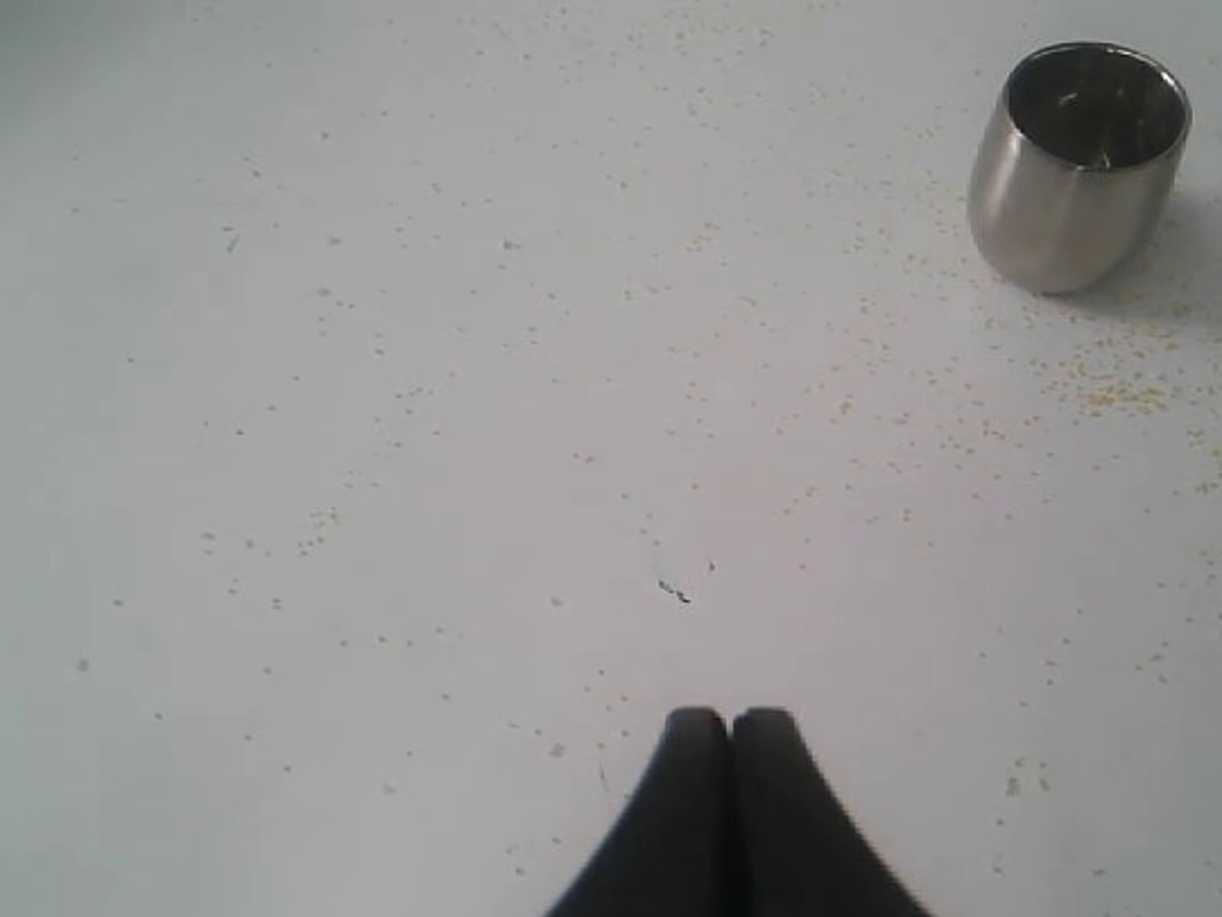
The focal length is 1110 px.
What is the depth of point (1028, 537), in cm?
40.5
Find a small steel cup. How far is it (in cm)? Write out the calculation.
Pixel: (1073, 170)
Edges: (988, 133), (1164, 203)
Size in pixels = √((1164 - 988)² + (203 - 133)²) = 189 px
True size ≈ 6.9 cm
Distance from the camera = focal length × true size / size in pixels = 1110 × 6.9 / 189 = 40.5 cm
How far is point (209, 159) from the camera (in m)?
0.514
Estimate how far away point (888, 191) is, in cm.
49.1
